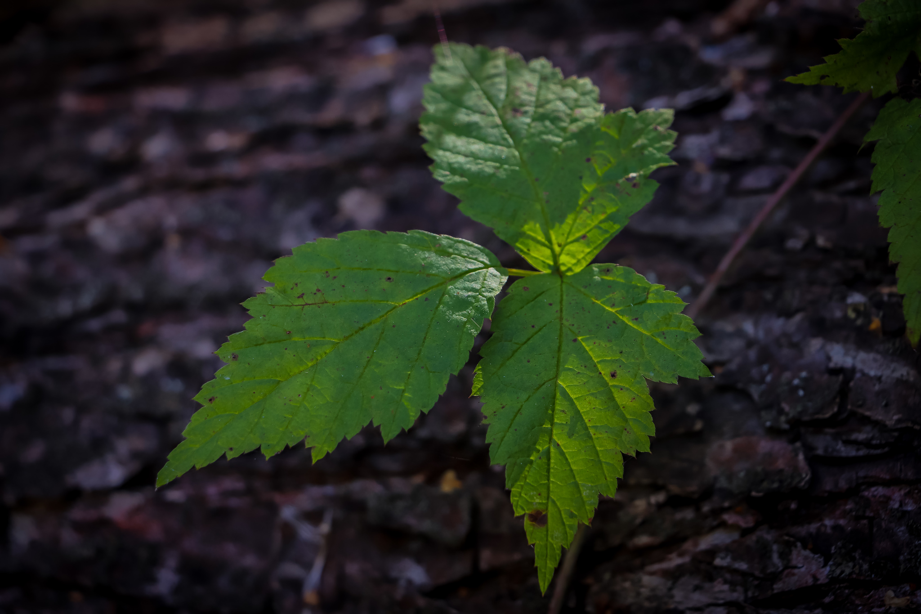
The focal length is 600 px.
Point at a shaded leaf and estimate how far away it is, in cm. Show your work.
Position in the image: (510, 143)
Endpoints: (468, 45), (558, 264)
Size in the image = sqrt((558 - 468)^2 + (264 - 45)^2) = 237 px
Real size: about 5.0 cm
Distance = focal length * real size / size in the image = 600 * 5.0 / 237 = 12.7 cm
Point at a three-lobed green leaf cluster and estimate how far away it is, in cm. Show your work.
Position in the image: (445, 294)
Endpoints: (158, 482), (673, 140)
Size in the image = sqrt((673 - 158)^2 + (482 - 140)^2) = 618 px
Real size: about 11.8 cm
Distance = focal length * real size / size in the image = 600 * 11.8 / 618 = 11.5 cm
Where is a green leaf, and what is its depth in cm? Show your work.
Position in the image: (342, 343)
Endpoints: (157, 479), (488, 252)
Size in the image = sqrt((488 - 157)^2 + (479 - 252)^2) = 401 px
Real size: about 7.5 cm
Distance = focal length * real size / size in the image = 600 * 7.5 / 401 = 11.2 cm
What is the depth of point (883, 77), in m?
0.12
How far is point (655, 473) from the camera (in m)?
0.13
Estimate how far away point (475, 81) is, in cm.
13.1
